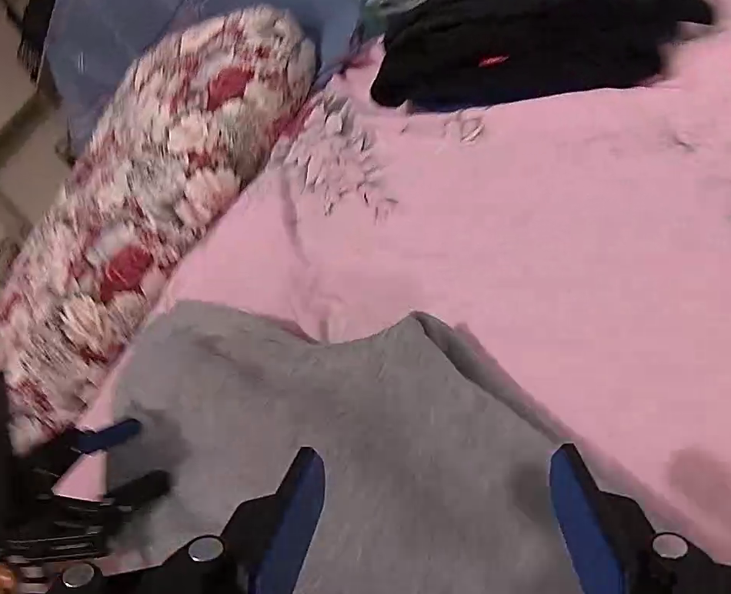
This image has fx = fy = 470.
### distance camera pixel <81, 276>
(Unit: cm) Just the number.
52.5

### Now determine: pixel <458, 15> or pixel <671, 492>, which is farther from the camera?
pixel <458, 15>

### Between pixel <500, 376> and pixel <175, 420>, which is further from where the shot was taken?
pixel <175, 420>

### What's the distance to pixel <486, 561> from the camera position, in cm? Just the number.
15.8

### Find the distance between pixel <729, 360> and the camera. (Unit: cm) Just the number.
15.6

